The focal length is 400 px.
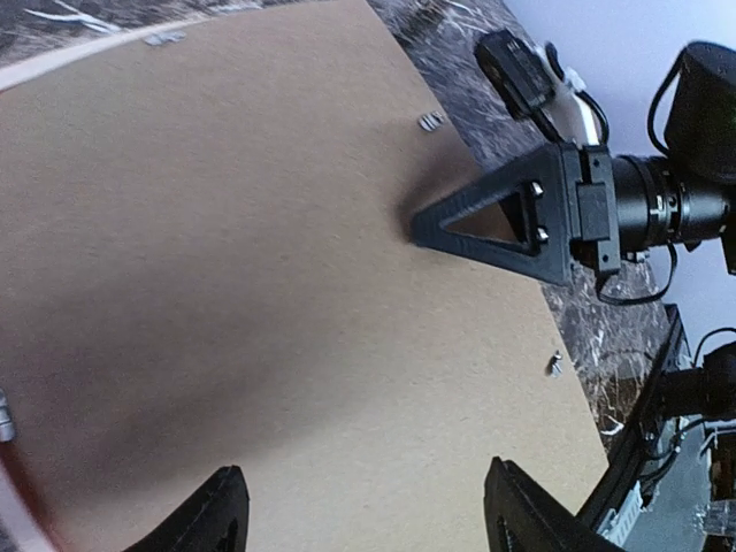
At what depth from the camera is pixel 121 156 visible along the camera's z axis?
0.516ft

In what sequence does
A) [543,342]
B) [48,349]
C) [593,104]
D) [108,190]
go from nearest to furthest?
[48,349] < [108,190] < [593,104] < [543,342]

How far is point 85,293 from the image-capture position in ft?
0.470

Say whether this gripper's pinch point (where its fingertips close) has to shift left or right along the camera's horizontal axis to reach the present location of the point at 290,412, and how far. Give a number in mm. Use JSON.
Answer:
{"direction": "left", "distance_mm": 32}

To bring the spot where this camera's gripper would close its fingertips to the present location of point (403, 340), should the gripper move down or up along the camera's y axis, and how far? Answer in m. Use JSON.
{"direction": "up", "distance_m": 0.023}

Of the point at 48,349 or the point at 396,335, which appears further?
the point at 396,335

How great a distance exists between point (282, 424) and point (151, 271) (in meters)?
0.088

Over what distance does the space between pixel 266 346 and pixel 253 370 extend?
0.039 ft

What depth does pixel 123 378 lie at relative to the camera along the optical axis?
142 mm

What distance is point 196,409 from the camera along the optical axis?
0.496ft

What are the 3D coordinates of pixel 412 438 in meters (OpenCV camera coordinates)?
(0.027, 0.080, 0.185)

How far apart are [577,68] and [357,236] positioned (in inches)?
23.05

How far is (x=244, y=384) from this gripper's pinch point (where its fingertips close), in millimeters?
86

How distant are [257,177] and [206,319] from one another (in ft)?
0.231

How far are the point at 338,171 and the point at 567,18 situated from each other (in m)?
0.602

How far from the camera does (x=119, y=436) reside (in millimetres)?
135

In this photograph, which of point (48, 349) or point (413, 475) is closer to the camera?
point (48, 349)

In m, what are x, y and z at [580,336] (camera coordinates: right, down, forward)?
(0.213, 0.056, 0.335)

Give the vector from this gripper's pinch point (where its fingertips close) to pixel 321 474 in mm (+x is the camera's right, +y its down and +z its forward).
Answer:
(-19, 36, 73)

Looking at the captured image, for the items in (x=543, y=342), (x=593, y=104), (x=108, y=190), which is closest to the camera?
(x=108, y=190)

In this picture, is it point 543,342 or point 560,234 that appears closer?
point 560,234

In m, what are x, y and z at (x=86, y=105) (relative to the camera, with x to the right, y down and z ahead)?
(-0.137, -0.087, 0.154)

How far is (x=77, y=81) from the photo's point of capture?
15.4cm

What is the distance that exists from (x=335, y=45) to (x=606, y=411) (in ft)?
1.335

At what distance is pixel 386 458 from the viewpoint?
0.178 metres

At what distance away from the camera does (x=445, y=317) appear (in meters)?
0.206

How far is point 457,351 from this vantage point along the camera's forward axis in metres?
0.205
